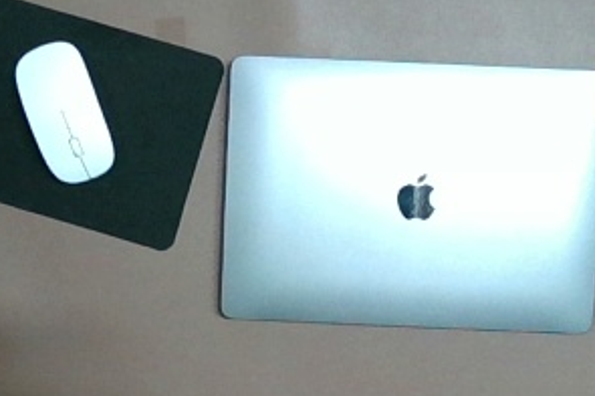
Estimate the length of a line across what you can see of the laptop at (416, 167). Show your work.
Physical size ≈ 20.9 cm
Opposite edges: (410, 324), (421, 64)
Apparent size = sqrt((421 - 410)^2 + (324 - 64)^2) = 260 px
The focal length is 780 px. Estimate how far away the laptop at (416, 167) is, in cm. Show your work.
Depth = focal length * physical size / apparent size = 780 * 20.9 / 260 = 62.7 cm
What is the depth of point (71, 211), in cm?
64.2
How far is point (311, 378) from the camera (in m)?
0.65
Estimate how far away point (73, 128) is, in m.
0.62
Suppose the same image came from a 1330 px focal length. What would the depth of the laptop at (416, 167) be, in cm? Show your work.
Depth = focal length * physical size / apparent size = 1330 * 20.9 / 260 = 106.9 cm
